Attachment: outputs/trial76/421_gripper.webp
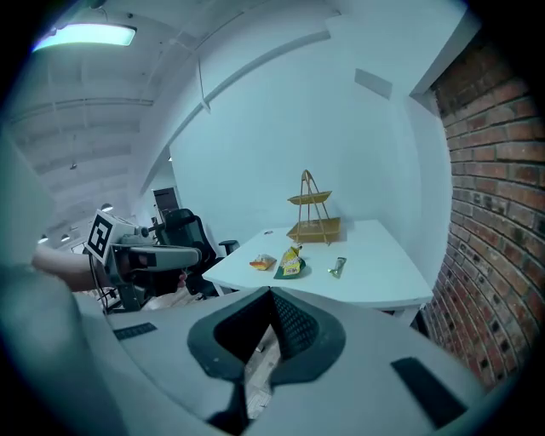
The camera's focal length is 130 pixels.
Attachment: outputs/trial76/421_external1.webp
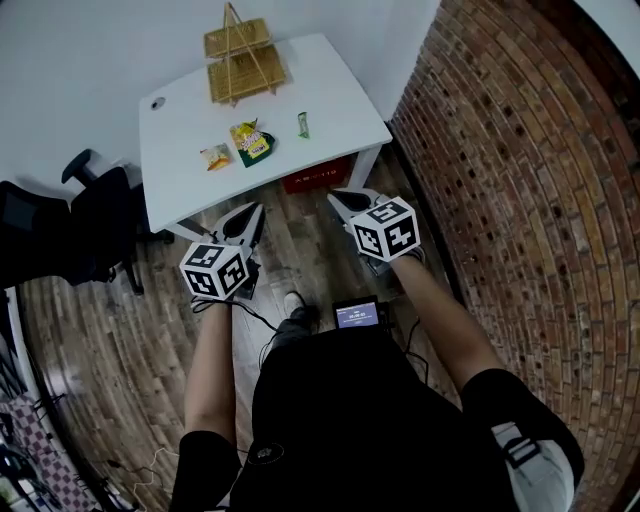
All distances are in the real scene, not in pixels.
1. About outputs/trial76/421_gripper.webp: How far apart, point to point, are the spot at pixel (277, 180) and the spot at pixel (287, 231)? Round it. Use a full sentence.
The distance from the spot at pixel (277, 180) to the spot at pixel (287, 231) is 38 cm.
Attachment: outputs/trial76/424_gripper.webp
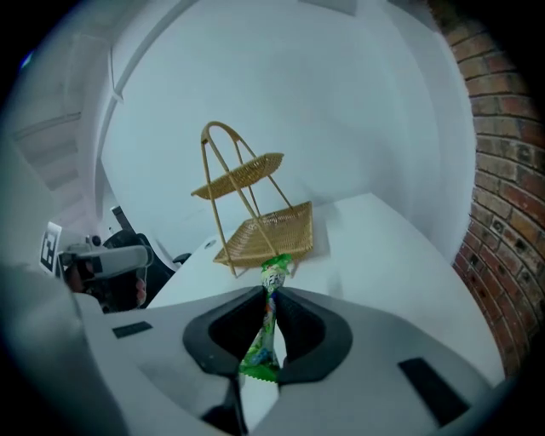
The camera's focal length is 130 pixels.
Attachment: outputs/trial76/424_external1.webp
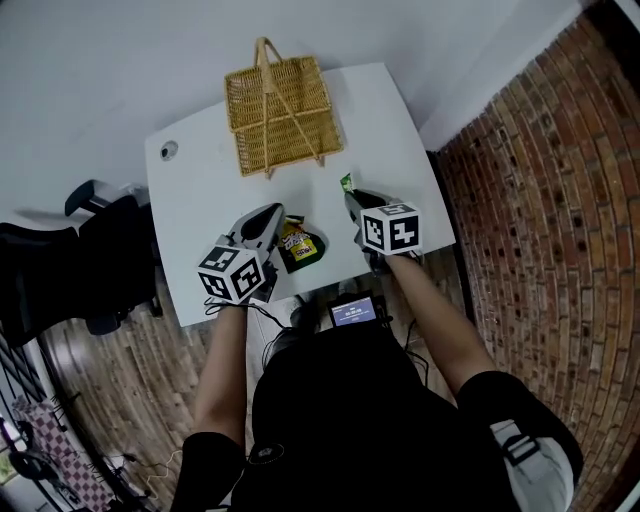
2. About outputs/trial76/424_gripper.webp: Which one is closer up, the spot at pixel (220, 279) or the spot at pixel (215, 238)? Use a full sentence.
Between the spot at pixel (220, 279) and the spot at pixel (215, 238), the one closer to the camera is the spot at pixel (220, 279).
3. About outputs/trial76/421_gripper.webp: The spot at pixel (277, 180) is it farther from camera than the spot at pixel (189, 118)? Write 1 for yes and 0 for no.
0
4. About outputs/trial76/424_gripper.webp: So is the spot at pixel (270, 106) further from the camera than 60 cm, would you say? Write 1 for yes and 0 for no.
0
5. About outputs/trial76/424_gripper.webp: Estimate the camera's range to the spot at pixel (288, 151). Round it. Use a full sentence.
The photo places the spot at pixel (288, 151) at a depth of 44 cm.
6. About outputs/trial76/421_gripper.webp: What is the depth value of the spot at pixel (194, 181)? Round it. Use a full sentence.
From the look of it, the spot at pixel (194, 181) is 134 cm from the camera.
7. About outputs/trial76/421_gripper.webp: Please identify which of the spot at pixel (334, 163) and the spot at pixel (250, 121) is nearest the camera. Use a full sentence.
Between the spot at pixel (334, 163) and the spot at pixel (250, 121), the lens is nearest to the spot at pixel (334, 163).
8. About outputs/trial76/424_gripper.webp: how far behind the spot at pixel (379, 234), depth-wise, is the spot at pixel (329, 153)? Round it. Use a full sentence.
The distance from the camera to the spot at pixel (329, 153) exceeds that to the spot at pixel (379, 234) by 18 cm.
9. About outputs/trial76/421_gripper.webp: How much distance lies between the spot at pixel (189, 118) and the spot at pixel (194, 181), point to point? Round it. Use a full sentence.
Taking depth into account, the spot at pixel (189, 118) and the spot at pixel (194, 181) are 75 cm apart.
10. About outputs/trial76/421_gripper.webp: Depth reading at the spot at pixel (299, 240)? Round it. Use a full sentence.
The spot at pixel (299, 240) appears at a camera distance of 62 cm.
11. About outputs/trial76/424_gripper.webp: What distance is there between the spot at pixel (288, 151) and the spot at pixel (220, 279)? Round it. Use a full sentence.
The real-world distance between the spot at pixel (288, 151) and the spot at pixel (220, 279) is approximately 49 cm.
